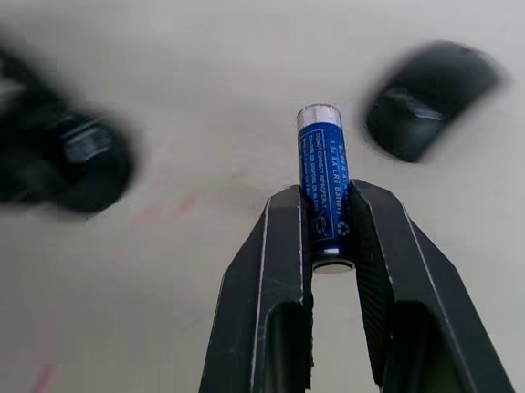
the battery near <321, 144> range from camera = 0.10m
